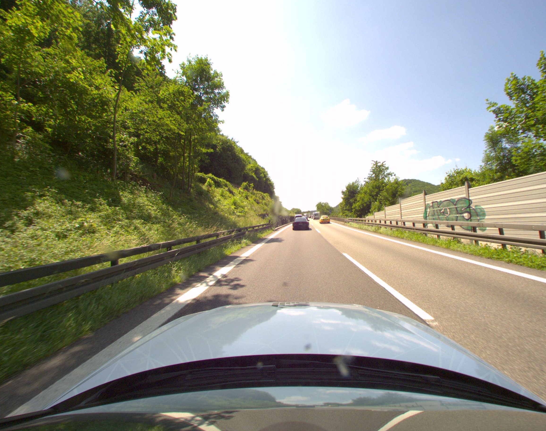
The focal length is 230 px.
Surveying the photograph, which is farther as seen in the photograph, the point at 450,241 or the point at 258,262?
the point at 450,241

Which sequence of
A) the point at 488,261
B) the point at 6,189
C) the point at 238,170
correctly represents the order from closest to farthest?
1. the point at 488,261
2. the point at 6,189
3. the point at 238,170

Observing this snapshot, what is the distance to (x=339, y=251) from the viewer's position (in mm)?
9441

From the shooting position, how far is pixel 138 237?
33.3 feet

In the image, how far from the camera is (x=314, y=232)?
21351 mm

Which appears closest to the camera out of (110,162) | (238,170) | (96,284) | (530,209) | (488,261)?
(96,284)

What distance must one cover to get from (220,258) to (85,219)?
215 inches

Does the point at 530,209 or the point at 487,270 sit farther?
the point at 530,209

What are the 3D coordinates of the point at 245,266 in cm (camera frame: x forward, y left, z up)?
(710, 83, -156)

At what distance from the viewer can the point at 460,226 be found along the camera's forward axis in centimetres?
1181

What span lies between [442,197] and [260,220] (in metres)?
16.7

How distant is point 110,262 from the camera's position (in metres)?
4.57

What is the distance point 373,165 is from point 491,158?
40131 millimetres

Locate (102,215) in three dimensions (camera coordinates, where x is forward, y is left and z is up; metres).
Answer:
(11.02, 7.76, 0.00)

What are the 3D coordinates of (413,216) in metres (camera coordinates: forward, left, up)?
(17.02, -10.92, -0.05)

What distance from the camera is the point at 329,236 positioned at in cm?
1654

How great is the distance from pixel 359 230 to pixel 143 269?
19528 mm

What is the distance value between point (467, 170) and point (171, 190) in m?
27.6

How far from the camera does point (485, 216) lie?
33.3 ft

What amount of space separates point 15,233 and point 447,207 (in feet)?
62.7

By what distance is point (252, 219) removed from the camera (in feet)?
67.9

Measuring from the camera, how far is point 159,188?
18.3 metres

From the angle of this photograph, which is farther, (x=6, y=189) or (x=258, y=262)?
(x=6, y=189)
